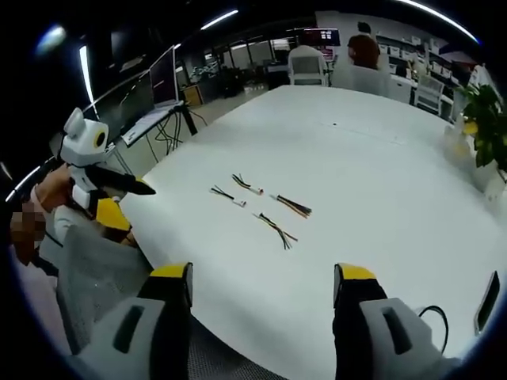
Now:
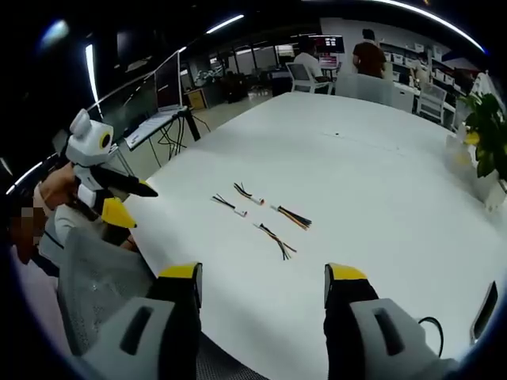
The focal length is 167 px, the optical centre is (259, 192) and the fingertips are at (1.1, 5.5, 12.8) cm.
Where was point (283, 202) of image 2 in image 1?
[282, 191]
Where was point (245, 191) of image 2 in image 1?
[244, 182]
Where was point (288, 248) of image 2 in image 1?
[289, 237]
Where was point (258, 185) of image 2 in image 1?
[257, 175]
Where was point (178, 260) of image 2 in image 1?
[175, 255]
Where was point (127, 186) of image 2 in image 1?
[123, 185]
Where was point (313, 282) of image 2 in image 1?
[315, 271]
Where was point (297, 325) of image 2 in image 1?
[300, 316]
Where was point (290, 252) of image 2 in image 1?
[291, 241]
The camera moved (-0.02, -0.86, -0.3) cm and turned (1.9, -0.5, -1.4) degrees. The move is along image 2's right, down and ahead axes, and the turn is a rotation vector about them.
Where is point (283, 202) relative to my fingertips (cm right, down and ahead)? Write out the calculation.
Match in image 1: (282, 191)
Lens distortion: small
Without the rotation = (282, 191) rotated by (-1.9, 0.5, 1.4) degrees = (283, 197)
Parallax in y = 197 - 202 = -5 px, too small to triangulate
Depth by eye ≈ 31.4 cm
Right of the camera = (x - centre x) * depth / focal length = (283 - 259) * 31.4 / 167 = 4.5 cm
Down from the camera = (y - centre y) * depth / focal length = (202 - 192) * 31.4 / 167 = 1.9 cm
Offset = (right, down, depth) - fingertips = (4.5, 1.9, 31.4) - (1.1, 5.5, 12.8) = (3.4, -3.6, 18.6) cm
Would the fingertips close on that exact spot? no
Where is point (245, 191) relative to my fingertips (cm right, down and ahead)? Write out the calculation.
Match in image 1: (244, 182)
Lens distortion: small
Without the rotation = (244, 182) rotated by (-1.9, 0.5, 1.4) degrees = (246, 187)
Parallax in y = 187 - 191 = -4 px, too small to triangulate
Depth by eye ≈ 35.4 cm
Right of the camera = (x - centre x) * depth / focal length = (245 - 259) * 35.4 / 167 = -3.0 cm
Down from the camera = (y - centre y) * depth / focal length = (191 - 192) * 35.4 / 167 = -0.2 cm
Offset = (right, down, depth) - fingertips = (-3.0, -0.2, 35.4) - (1.1, 5.5, 12.8) = (-4.1, -5.7, 22.6) cm
Would the fingertips close on that exact spot? no
